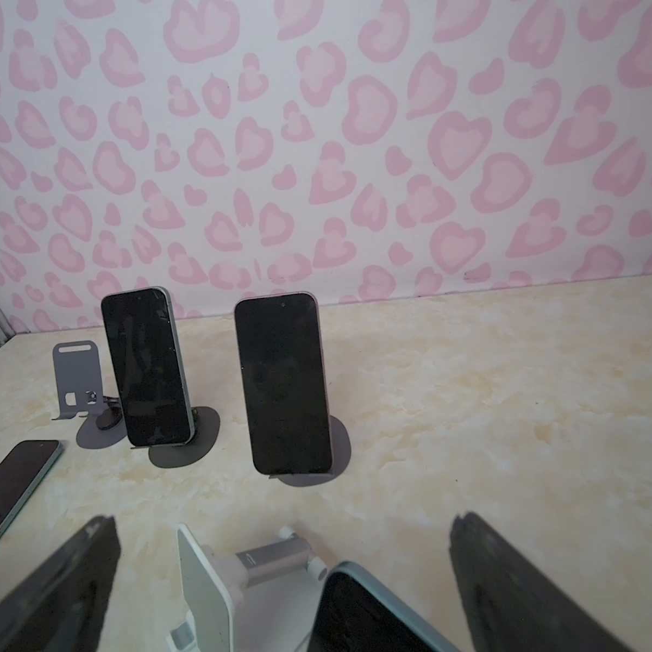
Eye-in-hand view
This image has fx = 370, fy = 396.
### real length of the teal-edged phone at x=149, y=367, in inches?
Maybe 5.7 in.

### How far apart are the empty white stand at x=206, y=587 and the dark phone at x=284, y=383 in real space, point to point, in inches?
They're about 5.7 in apart.

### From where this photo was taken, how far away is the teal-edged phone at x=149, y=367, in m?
0.355 m.

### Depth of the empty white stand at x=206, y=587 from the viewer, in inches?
8.1 in from the camera.

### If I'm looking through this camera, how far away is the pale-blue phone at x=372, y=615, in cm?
It's about 13.7 cm away.

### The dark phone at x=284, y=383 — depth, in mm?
Somewhere near 305 mm.

